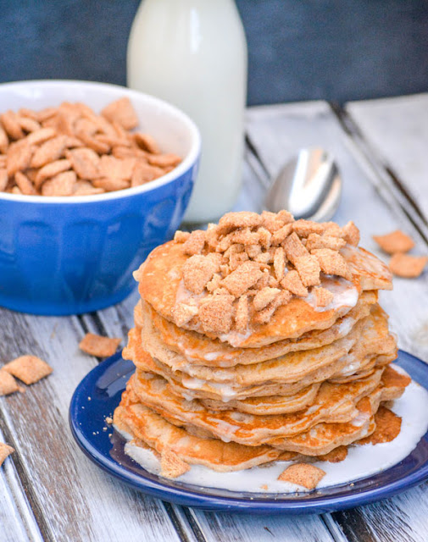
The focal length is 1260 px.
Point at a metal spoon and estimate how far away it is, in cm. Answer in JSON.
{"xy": [307, 186], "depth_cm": 79.8}
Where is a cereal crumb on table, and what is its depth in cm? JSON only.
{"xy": [99, 345], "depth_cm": 66.0}
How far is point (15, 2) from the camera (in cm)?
84.0
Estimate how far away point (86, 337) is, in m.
0.663
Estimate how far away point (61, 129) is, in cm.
70.6
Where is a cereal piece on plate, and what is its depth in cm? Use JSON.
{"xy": [302, 475], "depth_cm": 53.6}
